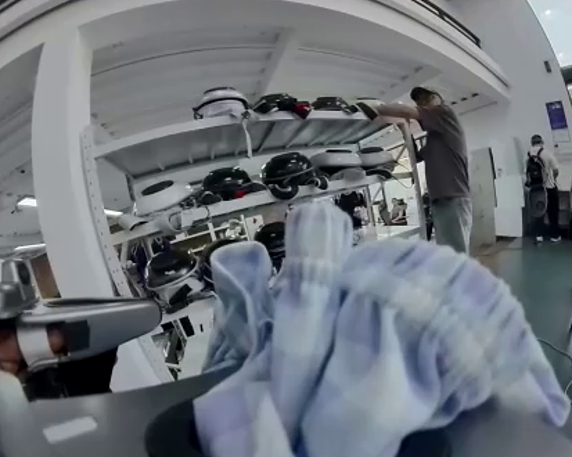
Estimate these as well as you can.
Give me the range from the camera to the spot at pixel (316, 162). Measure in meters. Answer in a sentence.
The distance between the lens and the spot at pixel (316, 162) is 1.305 meters.
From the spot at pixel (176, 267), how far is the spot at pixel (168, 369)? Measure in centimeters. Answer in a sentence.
Taking depth into account, the spot at pixel (176, 267) and the spot at pixel (168, 369) are 53.7 centimeters apart.
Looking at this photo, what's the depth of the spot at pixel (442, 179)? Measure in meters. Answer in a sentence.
The distance between the lens and the spot at pixel (442, 179) is 1.042 meters.
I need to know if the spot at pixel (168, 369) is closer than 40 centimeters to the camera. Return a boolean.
false
